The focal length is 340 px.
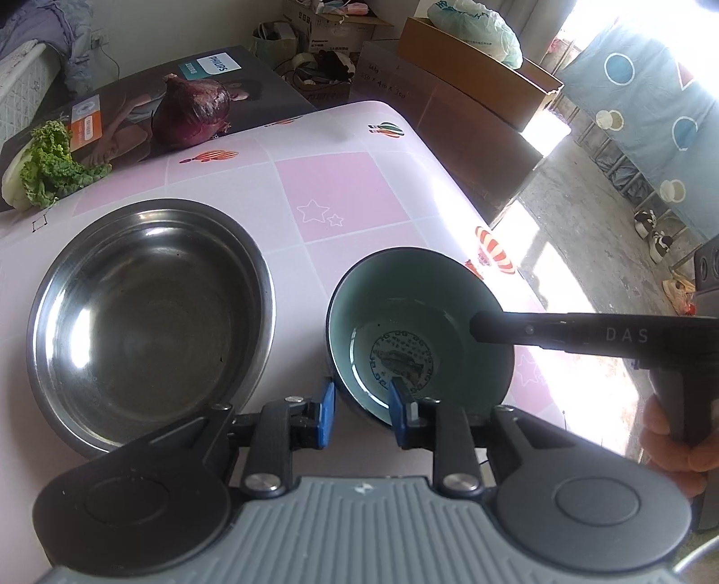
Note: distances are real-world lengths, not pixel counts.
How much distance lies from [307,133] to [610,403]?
1.128 metres

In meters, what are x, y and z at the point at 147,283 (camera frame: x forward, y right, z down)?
(0.191, -0.145, -0.016)

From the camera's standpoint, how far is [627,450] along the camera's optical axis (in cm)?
77.3

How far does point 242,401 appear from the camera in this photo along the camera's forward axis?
15.4 cm

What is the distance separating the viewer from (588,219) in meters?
1.291

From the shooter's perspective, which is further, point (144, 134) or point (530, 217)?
point (530, 217)

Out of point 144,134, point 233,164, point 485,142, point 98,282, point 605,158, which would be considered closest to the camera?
point 98,282

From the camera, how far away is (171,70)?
427mm

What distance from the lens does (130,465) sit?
0.055 m

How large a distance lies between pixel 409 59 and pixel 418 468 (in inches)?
33.69

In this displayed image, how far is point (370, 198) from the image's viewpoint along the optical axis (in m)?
0.294

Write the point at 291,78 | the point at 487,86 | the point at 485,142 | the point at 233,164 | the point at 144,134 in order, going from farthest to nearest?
1. the point at 291,78
2. the point at 485,142
3. the point at 487,86
4. the point at 144,134
5. the point at 233,164

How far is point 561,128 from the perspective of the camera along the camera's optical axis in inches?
29.31

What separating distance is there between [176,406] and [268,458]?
0.468 feet

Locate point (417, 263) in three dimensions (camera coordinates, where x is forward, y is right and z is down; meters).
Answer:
(0.165, 0.027, -0.022)

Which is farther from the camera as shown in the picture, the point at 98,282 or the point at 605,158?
the point at 605,158

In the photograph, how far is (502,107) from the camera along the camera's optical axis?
609mm

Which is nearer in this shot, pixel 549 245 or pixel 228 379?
pixel 228 379

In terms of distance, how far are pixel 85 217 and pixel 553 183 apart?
168.3 centimetres

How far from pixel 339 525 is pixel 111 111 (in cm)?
61.5

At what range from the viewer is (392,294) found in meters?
0.168

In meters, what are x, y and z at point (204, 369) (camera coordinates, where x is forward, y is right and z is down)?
(0.188, -0.098, 0.039)

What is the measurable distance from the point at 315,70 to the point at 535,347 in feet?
4.246
